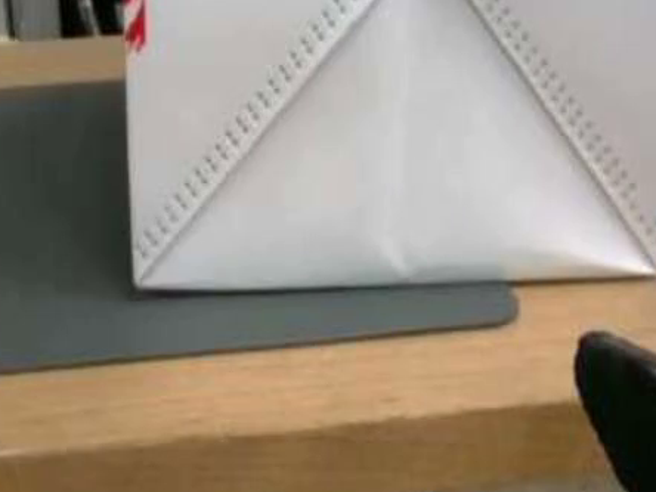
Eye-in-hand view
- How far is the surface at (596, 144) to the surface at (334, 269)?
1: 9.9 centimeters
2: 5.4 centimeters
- 1
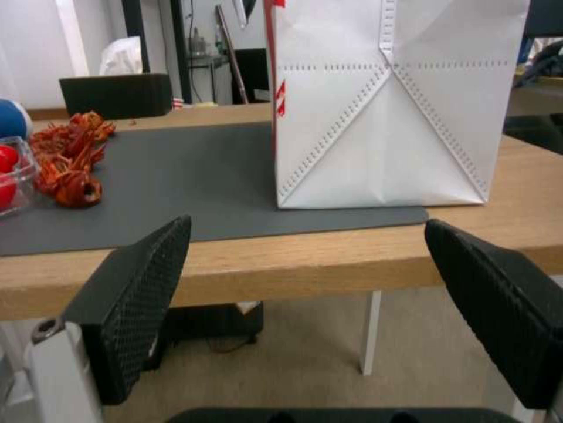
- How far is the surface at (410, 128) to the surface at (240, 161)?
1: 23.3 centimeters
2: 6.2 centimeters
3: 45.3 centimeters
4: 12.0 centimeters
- 1
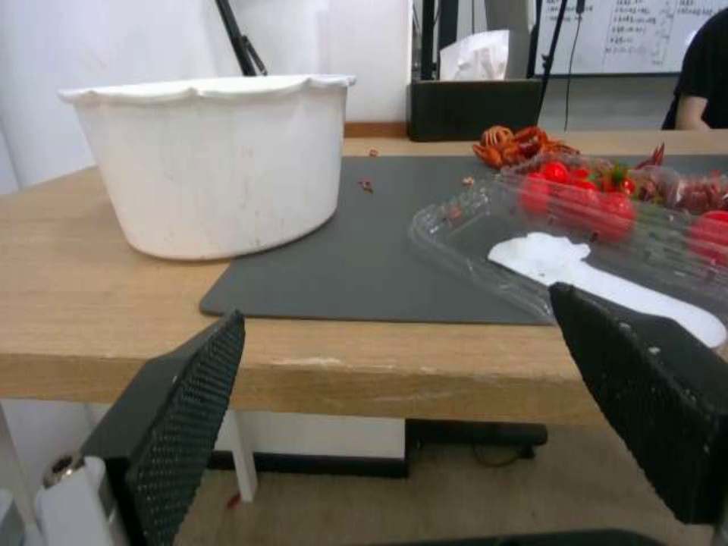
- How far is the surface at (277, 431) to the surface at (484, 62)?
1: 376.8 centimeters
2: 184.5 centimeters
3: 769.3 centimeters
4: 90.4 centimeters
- 4
